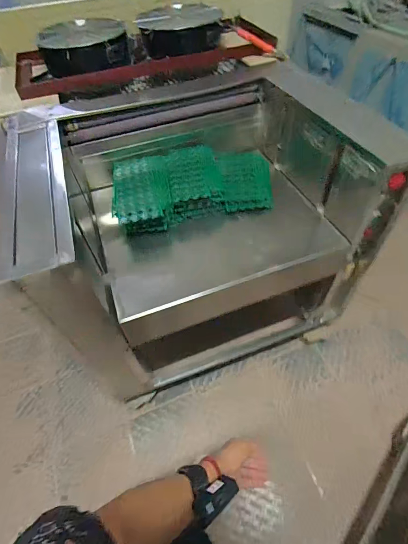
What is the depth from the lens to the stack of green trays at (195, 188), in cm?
99.6
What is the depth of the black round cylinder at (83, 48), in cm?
107.1
